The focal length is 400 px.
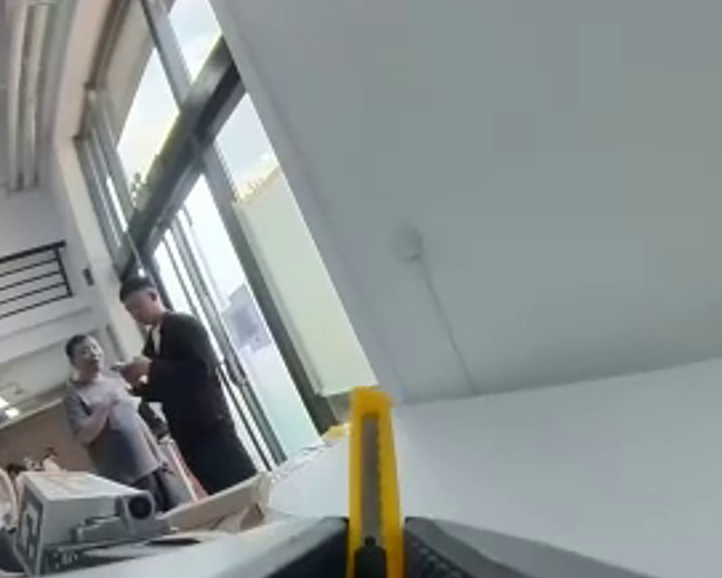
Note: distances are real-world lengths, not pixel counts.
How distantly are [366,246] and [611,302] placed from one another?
0.819 metres

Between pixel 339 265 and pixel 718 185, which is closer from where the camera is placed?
pixel 718 185

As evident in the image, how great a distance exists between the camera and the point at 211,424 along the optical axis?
2002 mm

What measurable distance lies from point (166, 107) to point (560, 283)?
10.416ft

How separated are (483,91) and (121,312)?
457.5 centimetres

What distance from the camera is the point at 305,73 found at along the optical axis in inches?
55.21

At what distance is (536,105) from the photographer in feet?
3.074

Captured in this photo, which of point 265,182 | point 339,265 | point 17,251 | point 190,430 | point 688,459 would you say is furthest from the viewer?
point 17,251

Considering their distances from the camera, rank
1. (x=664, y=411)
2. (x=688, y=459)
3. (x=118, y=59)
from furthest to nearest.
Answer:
(x=118, y=59), (x=664, y=411), (x=688, y=459)

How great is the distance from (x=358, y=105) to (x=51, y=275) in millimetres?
5558

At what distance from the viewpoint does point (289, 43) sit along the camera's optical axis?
55.50 inches

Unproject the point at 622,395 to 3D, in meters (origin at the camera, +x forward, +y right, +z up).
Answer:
(0.765, 0.569, -0.226)

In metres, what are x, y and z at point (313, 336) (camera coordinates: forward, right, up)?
(2.393, -0.289, -0.287)

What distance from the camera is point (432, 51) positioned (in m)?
1.075

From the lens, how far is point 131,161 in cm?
362.8

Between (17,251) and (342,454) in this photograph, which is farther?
(17,251)

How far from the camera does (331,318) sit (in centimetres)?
222.7

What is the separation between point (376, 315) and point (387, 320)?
0.050 m

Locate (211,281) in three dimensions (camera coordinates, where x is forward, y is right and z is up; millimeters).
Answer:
(2952, -1130, 68)

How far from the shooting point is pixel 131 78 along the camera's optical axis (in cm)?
331.5

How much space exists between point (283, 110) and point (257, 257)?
115.0 centimetres

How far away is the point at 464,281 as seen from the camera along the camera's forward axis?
1211 millimetres

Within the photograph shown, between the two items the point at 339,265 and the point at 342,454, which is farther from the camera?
the point at 339,265
